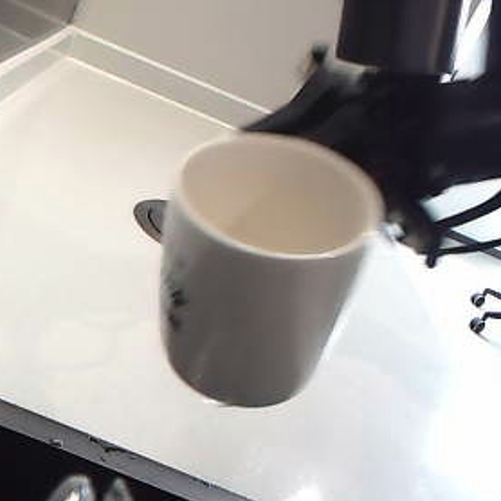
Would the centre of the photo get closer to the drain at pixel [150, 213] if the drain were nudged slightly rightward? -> yes
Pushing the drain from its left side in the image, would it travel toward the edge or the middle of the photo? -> the middle
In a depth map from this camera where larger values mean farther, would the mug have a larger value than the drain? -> no
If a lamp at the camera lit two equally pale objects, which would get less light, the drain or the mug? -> the drain
